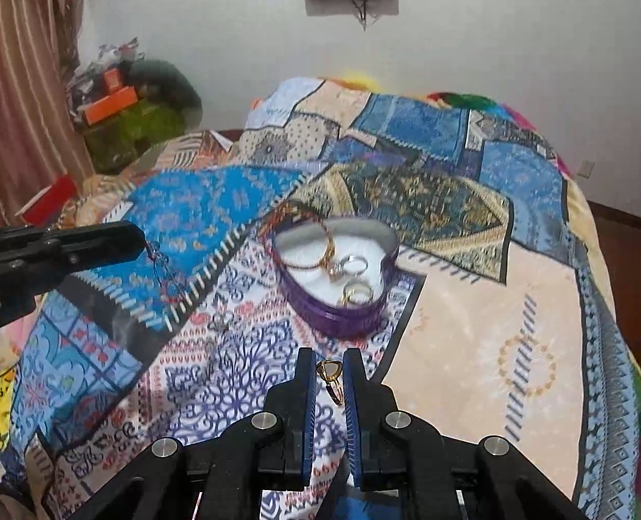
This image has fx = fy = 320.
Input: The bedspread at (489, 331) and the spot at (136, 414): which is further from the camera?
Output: The bedspread at (489, 331).
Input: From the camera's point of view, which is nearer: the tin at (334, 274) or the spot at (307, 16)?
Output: The tin at (334, 274).
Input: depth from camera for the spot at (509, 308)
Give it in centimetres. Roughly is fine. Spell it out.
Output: Twenty-four centimetres.
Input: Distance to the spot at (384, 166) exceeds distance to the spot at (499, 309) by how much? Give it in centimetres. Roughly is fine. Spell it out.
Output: Twelve centimetres.
